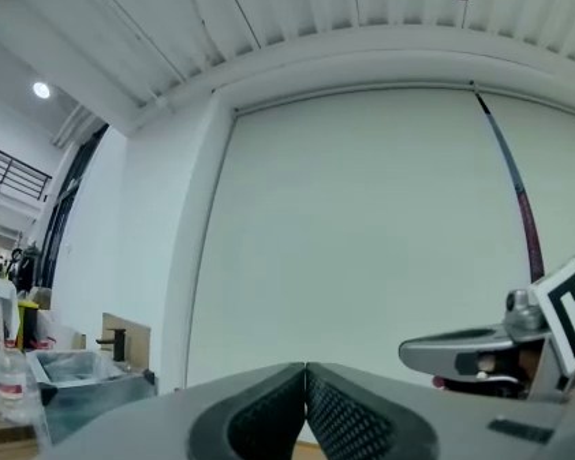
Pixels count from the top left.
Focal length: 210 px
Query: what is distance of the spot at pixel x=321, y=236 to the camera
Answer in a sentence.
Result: Looking through the camera, the spot at pixel x=321, y=236 is about 37.9 inches away.
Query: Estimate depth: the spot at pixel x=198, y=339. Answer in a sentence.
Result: The range from the camera to the spot at pixel x=198, y=339 is 37.9 inches.
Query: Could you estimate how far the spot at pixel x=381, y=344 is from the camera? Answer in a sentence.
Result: The z-distance from the camera to the spot at pixel x=381, y=344 is 27.5 inches.
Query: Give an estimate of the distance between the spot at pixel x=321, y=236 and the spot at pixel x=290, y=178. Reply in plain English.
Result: Straight-line distance, the spot at pixel x=321, y=236 to the spot at pixel x=290, y=178: 16.0 inches.
